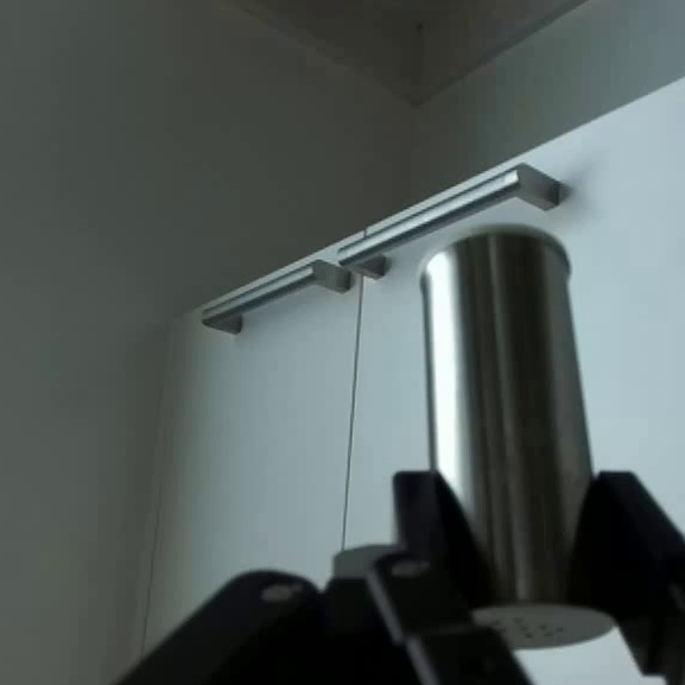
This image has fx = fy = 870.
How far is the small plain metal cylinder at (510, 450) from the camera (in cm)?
16.8
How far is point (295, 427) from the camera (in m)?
0.66
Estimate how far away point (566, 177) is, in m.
0.50
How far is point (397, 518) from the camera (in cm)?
14.8
